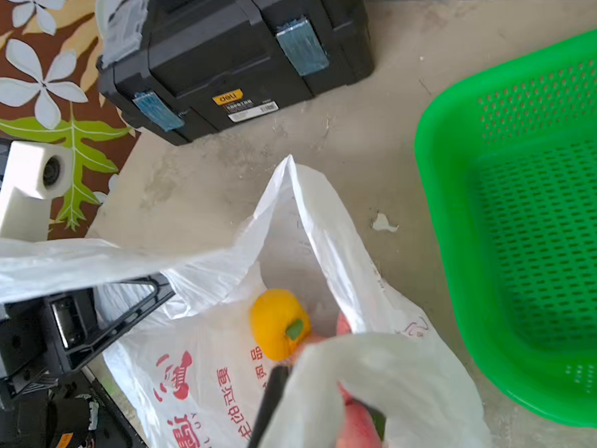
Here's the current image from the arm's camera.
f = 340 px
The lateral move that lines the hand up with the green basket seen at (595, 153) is 12.0 in right.
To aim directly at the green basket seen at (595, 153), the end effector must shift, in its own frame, down.
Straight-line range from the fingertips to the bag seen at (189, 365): 7.0 in.
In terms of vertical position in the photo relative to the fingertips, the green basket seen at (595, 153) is further up.
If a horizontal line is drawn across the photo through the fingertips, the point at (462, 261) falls above it.
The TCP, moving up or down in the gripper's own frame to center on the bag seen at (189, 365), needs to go 4.9 in down.
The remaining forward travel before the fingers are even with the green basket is 10.1 in.
